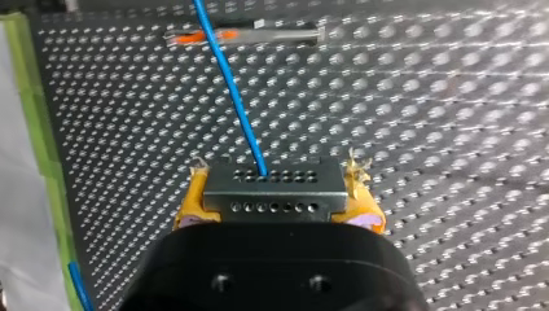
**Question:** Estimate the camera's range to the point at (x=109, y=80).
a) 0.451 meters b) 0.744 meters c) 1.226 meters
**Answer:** a)

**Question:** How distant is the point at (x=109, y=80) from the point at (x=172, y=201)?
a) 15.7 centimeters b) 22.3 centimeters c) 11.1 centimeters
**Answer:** a)

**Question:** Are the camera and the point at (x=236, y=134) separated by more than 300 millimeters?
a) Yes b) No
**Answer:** a)

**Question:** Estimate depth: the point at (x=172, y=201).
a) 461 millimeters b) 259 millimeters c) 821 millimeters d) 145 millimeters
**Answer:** a)

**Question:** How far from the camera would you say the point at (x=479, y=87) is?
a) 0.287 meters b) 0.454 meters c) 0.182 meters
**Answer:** a)

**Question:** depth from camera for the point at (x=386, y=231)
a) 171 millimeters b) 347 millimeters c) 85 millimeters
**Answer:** b)

